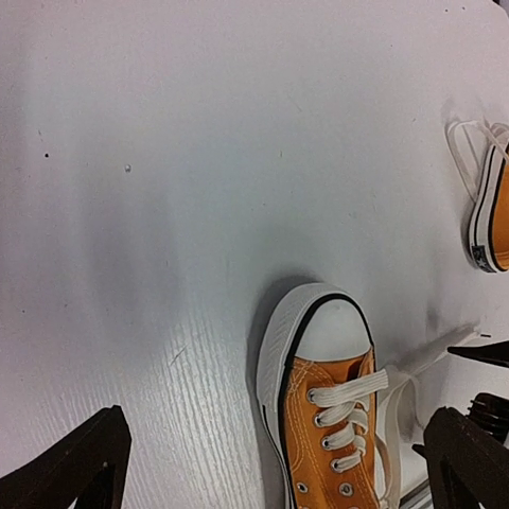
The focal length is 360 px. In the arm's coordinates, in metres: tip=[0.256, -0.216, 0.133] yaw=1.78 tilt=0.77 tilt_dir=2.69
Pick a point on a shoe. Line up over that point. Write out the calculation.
Shoe: pixel (508, 198)
Spot straight below the gripper: (171, 358)
Offset right in the image: about 0.335 m
Offset up in the image: about 0.140 m
Image right, in the arm's axes = (cos(yaw), sin(yaw)) = (cos(1.78), sin(1.78)) = (-0.208, 0.978)
Image up, in the arm's axes = (-sin(yaw), cos(yaw)) = (-0.978, -0.208)
Move = offset right * image right + offset up * image up = 0.335 * (-0.208, 0.978) + 0.140 * (-0.978, -0.208) = (-0.207, 0.299) m
Goal = tip + move = (0.256, -0.216) + (-0.207, 0.299) = (0.049, 0.083) m
Distance to move = sqrt((-0.207)^2 + 0.299^2) = 0.364 m
Lined up already (within 0.02 m)? 0.364 >= 0.02, so no
